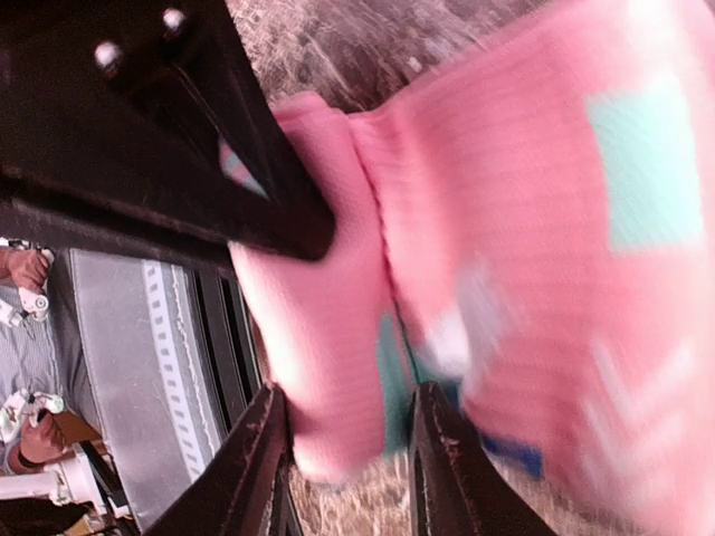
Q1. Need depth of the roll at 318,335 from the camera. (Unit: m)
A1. approximately 0.08 meters

